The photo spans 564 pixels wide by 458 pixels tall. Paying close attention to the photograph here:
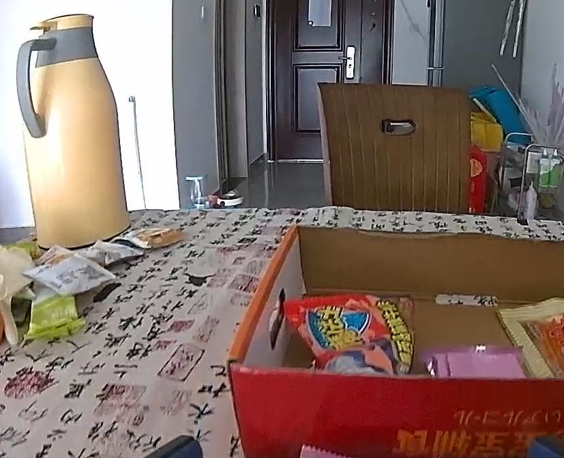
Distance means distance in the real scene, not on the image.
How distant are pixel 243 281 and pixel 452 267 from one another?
20.5cm

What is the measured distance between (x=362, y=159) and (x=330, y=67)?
12.073 feet

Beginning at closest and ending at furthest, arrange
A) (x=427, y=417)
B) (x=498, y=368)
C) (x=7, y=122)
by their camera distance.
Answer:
1. (x=427, y=417)
2. (x=498, y=368)
3. (x=7, y=122)

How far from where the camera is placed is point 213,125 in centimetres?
350.5

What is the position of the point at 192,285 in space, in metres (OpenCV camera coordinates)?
(-0.091, 0.055, 0.514)

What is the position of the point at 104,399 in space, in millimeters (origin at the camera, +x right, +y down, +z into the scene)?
(-131, 115, 337)

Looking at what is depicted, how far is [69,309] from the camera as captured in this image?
1.437 ft

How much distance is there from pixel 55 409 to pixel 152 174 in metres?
2.660

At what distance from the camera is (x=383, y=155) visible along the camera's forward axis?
1221 millimetres

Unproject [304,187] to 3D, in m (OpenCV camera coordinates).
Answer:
(0.164, -0.311, 3.850)

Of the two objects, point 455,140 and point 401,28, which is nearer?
point 455,140

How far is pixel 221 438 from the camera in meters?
0.293

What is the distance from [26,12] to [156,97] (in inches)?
42.85

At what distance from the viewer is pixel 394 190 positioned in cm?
123.6

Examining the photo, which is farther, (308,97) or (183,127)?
(308,97)

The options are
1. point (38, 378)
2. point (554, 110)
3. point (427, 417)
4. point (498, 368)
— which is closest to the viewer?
point (427, 417)

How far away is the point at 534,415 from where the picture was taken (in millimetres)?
227

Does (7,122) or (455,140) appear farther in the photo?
(7,122)

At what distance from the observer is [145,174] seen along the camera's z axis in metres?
2.887

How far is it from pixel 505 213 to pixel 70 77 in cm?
195.2

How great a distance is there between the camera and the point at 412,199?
124.4cm

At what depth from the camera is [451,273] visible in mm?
443

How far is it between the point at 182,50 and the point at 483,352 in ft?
9.337
